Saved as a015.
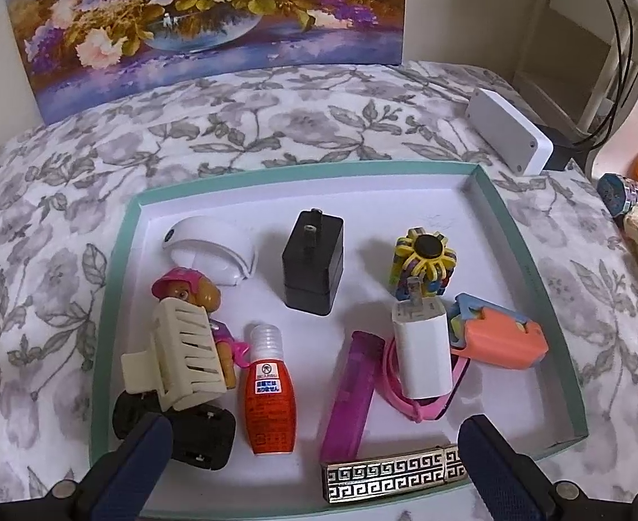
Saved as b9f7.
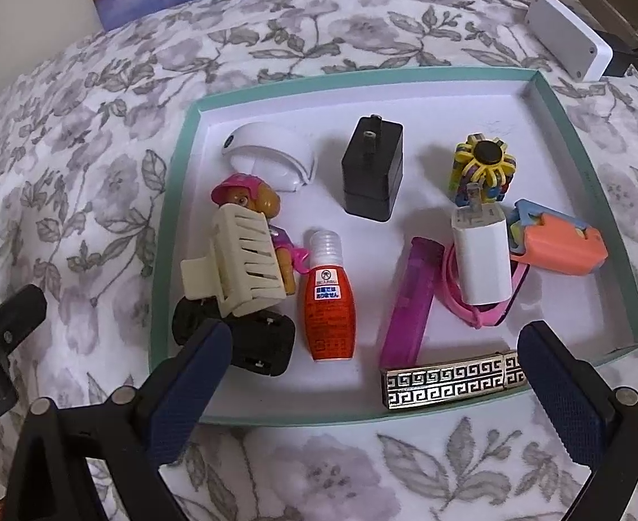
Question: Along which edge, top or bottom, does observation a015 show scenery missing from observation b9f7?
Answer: Top

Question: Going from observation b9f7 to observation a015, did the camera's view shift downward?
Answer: No

